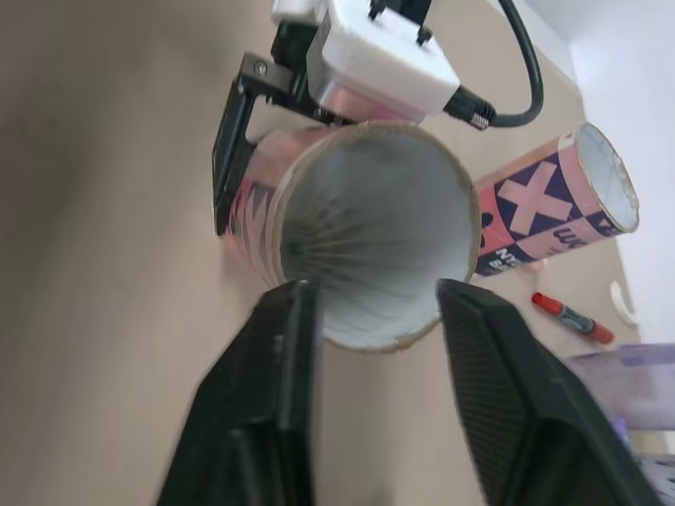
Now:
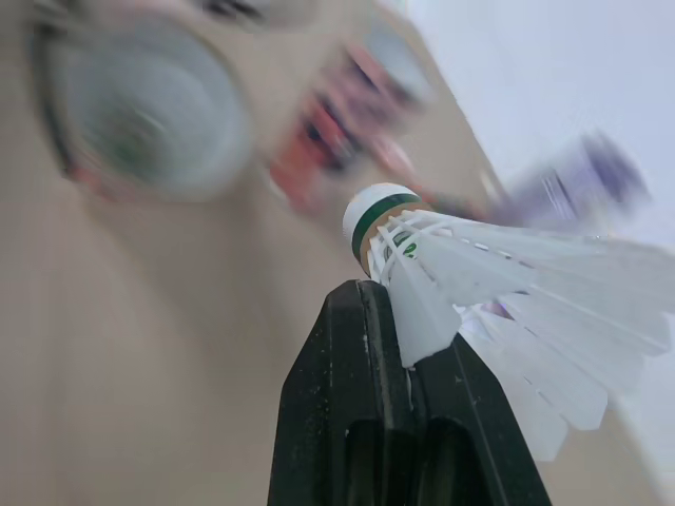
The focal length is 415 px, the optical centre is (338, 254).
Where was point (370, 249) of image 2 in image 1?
moved
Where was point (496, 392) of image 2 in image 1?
on the gripper
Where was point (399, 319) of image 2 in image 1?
moved
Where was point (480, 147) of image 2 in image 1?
[627, 289]
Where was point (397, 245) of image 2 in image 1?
moved
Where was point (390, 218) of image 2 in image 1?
moved
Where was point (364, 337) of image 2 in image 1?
on the gripper
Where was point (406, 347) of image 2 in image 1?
moved
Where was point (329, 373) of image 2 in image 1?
on the gripper
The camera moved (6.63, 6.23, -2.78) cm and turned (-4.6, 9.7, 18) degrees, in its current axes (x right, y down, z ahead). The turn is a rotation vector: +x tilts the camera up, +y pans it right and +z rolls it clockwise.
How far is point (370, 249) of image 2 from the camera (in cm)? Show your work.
In image 1: it moved, so can't triangulate
Depth by eye: about 10.8 cm
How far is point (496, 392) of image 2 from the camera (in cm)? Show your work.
In image 1: it moves with the camera, so can't triangulate
Depth by eye: about 6.2 cm
